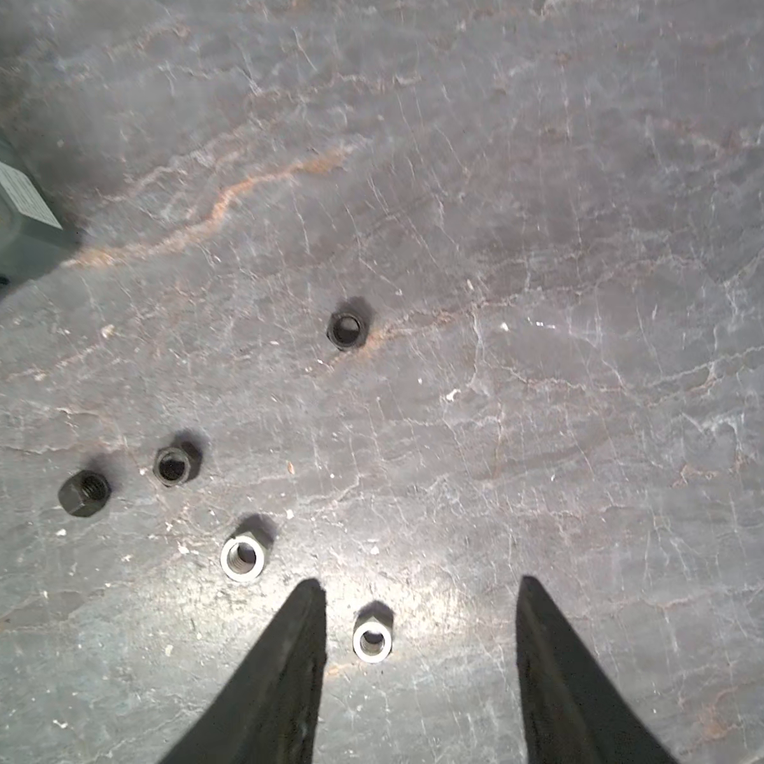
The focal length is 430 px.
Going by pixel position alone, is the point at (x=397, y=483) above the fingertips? Yes.
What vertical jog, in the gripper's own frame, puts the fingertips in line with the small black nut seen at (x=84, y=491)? Down: 2.9 inches.
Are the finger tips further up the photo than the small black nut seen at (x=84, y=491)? No.
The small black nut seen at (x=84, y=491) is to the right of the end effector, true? No.
